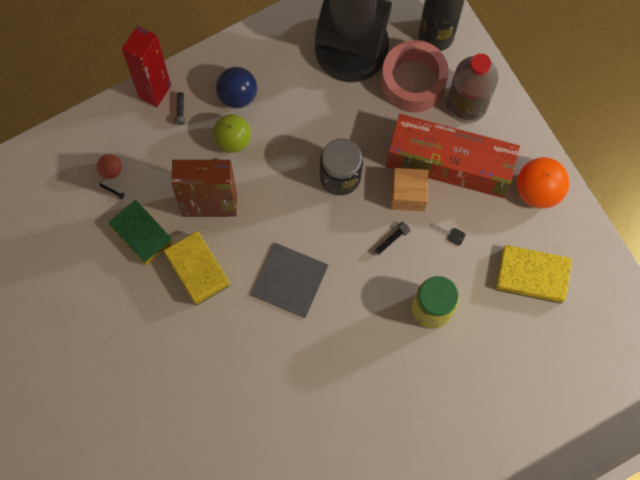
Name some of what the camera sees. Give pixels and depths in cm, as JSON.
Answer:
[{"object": "box", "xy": [204, 187], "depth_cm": 180.0}, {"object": "sponge", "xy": [196, 268], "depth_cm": 189.0}]

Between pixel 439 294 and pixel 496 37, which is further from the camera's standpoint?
pixel 496 37

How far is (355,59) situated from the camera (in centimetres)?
197.8

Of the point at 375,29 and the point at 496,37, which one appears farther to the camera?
the point at 496,37

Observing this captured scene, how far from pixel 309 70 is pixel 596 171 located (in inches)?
46.13

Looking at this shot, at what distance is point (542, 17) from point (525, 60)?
0.409 ft

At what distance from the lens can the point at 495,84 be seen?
1882mm

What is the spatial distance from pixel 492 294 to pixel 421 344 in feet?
0.449

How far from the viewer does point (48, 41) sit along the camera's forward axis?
3.037 m

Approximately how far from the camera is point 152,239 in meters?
1.912

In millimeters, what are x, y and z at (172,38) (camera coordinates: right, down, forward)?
(-363, -496, 3042)

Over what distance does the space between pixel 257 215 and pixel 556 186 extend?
0.466m

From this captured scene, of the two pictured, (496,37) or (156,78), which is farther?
(496,37)

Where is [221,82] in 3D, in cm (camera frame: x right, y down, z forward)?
(-15.5, -24.8, 194.5)

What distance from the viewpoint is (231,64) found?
2016 mm

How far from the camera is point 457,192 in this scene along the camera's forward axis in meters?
1.962

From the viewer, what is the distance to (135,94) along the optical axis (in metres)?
2.000

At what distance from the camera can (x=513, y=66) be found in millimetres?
3031
